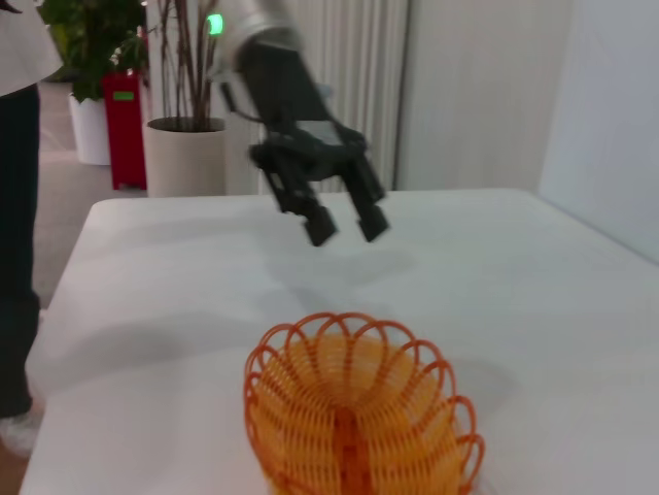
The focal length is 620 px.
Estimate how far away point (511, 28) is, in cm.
110.6
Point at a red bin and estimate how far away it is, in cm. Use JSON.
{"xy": [124, 130], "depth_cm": 280.5}
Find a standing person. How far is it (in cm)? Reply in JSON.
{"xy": [15, 206], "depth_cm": 118.2}
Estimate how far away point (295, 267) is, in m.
0.62
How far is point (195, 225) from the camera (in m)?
0.72
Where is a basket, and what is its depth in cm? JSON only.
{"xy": [359, 413], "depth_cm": 39.6}
